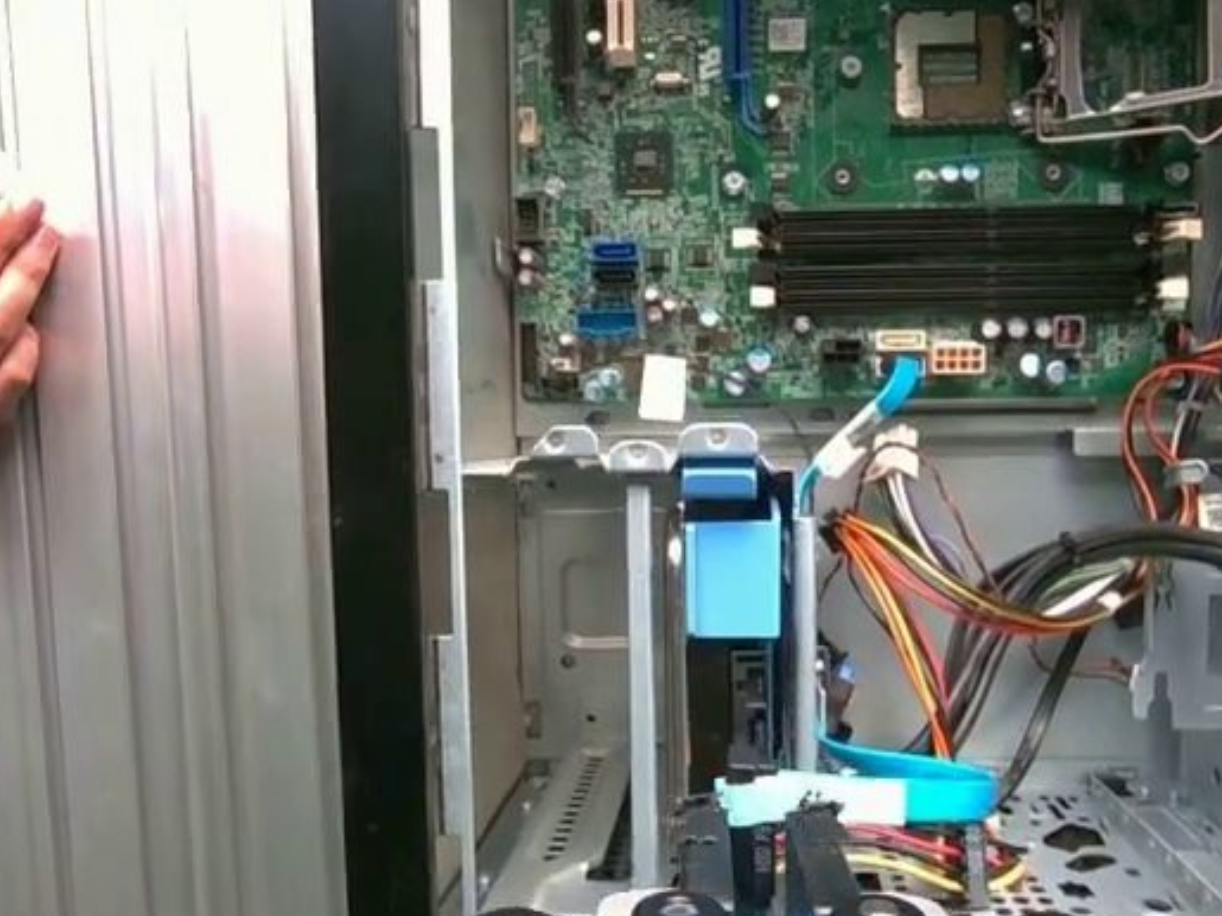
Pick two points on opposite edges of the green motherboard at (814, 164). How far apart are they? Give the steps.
Real size ≈ 24.5 cm
Edges: (518, 164), (1189, 164)
Size in the image = 1189 − 518 = 671 px
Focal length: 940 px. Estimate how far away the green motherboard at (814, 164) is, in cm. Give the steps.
Depth = focal length × real size ÷ size in the image = 940 × 24.5 ÷ 671 = 34.3 cm
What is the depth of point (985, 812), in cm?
19.7
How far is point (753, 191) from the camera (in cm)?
34.7
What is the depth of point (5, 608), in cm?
39.0
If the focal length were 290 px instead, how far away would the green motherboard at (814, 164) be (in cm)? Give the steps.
Depth = focal length × real size ÷ size in the image = 290 × 24.5 ÷ 671 = 10.6 cm
